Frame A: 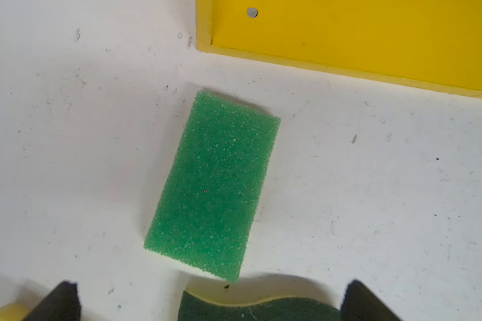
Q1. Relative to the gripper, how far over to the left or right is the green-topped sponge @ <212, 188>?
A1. 0.2in right

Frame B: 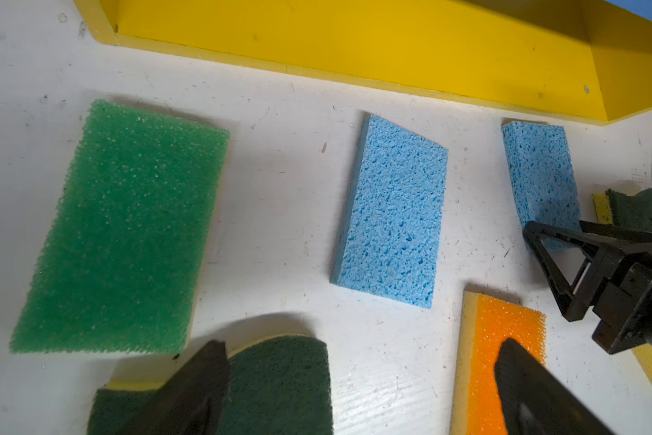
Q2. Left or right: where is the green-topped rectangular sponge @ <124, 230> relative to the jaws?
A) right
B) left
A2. B

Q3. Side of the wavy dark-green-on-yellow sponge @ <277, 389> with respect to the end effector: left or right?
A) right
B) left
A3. B

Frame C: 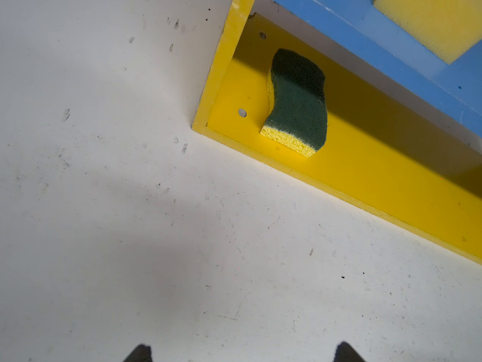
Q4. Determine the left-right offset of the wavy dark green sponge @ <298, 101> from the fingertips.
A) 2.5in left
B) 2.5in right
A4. B

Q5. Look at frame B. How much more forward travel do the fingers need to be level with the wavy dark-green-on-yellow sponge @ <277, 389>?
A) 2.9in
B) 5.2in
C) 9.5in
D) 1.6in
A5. D

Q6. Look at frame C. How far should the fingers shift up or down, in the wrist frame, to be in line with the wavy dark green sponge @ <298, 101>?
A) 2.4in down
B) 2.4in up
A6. B

